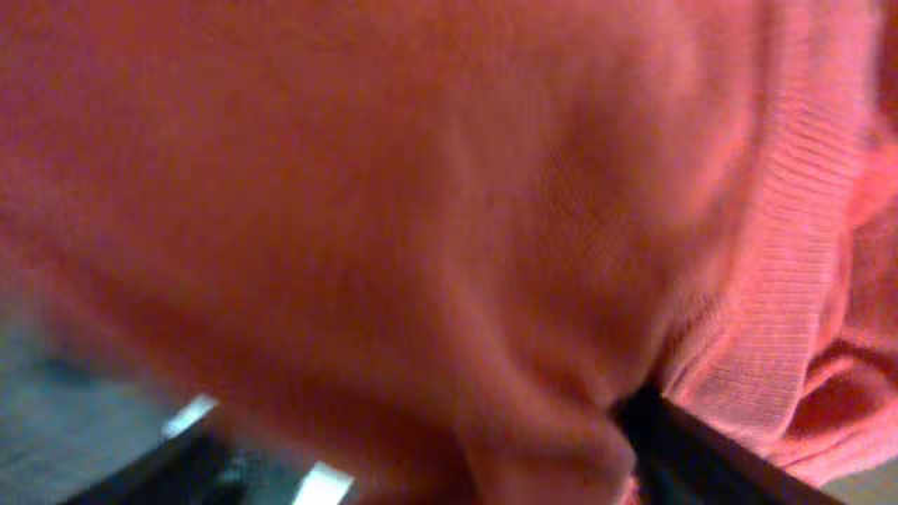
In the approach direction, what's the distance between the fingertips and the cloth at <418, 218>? around 0.5 inches
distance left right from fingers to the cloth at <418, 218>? left by 0.2 inches
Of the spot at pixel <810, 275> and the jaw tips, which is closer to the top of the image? the spot at pixel <810, 275>
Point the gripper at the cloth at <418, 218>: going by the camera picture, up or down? up
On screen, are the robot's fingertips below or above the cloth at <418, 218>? below
